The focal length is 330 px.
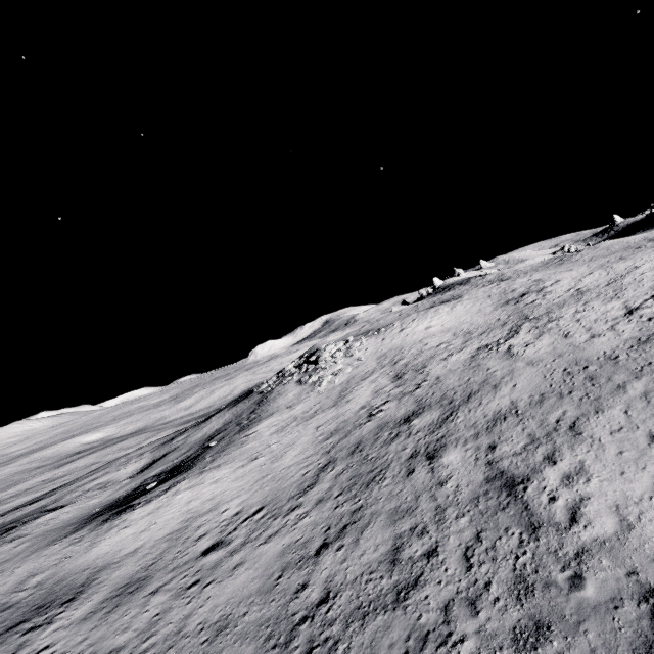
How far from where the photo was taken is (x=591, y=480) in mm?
9859

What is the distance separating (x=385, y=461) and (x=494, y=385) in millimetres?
7507

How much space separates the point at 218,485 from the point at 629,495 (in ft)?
61.6

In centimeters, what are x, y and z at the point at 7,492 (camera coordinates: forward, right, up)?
(7981, -7794, -4028)

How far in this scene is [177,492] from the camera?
20.5m

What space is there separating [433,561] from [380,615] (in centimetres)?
205

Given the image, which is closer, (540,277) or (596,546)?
(596,546)

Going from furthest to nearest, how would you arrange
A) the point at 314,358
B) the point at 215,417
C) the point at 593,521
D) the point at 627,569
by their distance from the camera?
the point at 215,417 → the point at 314,358 → the point at 593,521 → the point at 627,569

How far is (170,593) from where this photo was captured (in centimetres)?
1212

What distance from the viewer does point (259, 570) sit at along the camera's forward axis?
455 inches

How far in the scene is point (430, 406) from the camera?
18500mm

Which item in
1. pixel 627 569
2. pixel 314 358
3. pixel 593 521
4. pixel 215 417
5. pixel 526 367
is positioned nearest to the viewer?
pixel 627 569

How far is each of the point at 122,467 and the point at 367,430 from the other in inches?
1305

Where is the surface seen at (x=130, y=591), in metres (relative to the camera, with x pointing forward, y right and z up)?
(13.06, -7.86, -10.55)

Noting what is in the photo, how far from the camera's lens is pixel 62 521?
79.3ft

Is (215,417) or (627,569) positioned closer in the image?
(627,569)

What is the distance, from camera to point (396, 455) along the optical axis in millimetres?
15242

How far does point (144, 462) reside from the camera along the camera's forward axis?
35969 mm

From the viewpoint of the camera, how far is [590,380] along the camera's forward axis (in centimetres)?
1462

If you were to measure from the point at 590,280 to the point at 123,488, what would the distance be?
43512 millimetres

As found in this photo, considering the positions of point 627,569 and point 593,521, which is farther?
point 593,521

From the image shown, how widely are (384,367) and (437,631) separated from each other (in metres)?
20.8

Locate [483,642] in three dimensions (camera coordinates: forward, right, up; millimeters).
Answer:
(6918, 3318, -6669)
